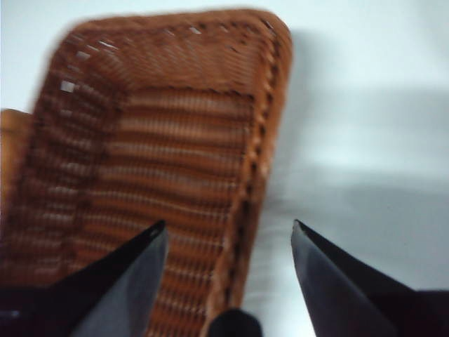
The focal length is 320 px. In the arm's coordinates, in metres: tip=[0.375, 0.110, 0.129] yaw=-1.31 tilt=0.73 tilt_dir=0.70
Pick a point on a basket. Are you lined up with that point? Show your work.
Basket: at (154, 168)
Where the gripper would land, going straight down: (283, 250)
Gap right in the picture ≈ -0.101 m
Gap up in the picture ≈ 0.064 m
Picture right, in the arm's axes = (cos(yaw), sin(yaw)) = (cos(-1.31), sin(-1.31)) = (0.258, -0.966)
Picture up, in the arm's axes = (-sin(yaw), cos(yaw)) = (0.966, 0.258)
Move = gap right × picture right + gap up × picture up = -0.101 × (0.258, -0.966) + 0.064 × (0.966, 0.258) = (0.036, 0.114) m
Target = tip + move = (0.375, 0.110) + (0.036, 0.114) = (0.411, 0.224) m
Length of the move = √(0.036² + 0.114²) = 0.120 m
Lined up (within 0.02 m)? 0.120 ≥ 0.02, so no
